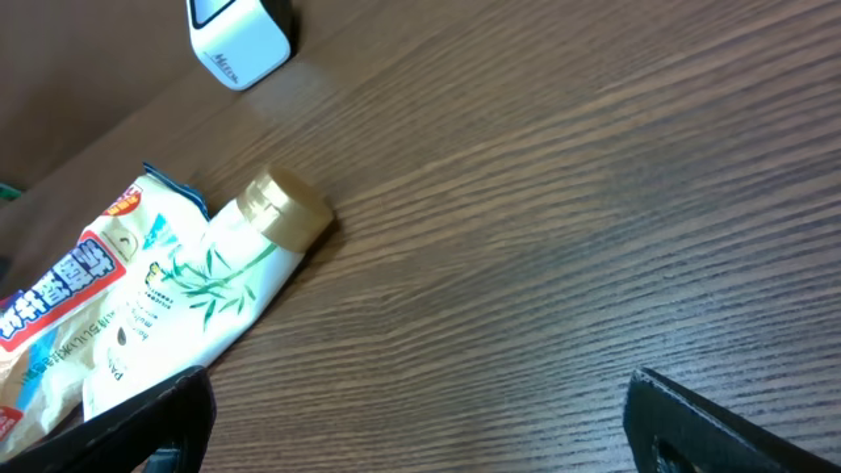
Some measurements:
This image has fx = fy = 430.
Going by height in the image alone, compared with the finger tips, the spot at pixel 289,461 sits lower.
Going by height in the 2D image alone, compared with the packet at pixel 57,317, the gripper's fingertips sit lower.
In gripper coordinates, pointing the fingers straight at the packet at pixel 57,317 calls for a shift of 248 mm left and 101 mm down.
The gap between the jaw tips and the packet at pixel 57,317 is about 315 mm.
